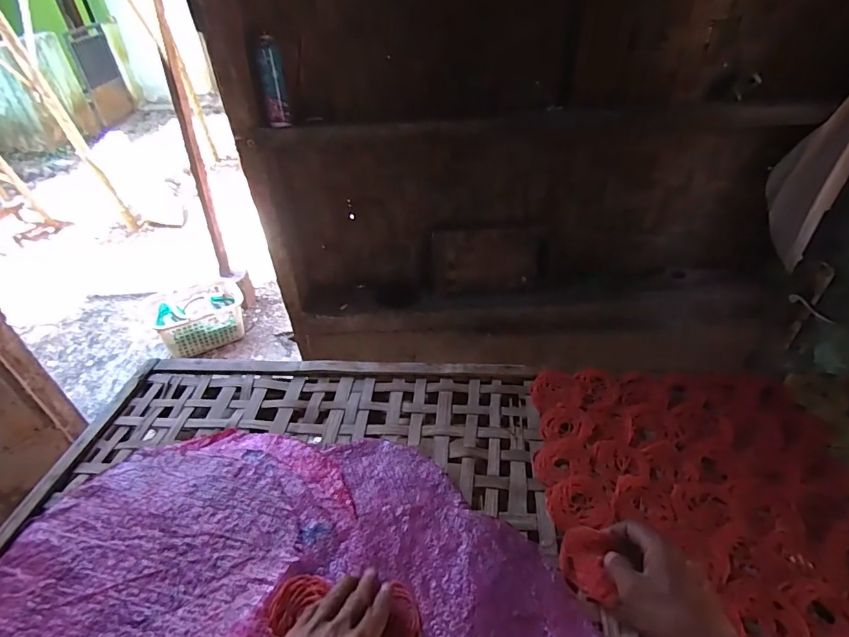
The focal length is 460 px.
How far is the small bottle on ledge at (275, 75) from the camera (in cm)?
82.1
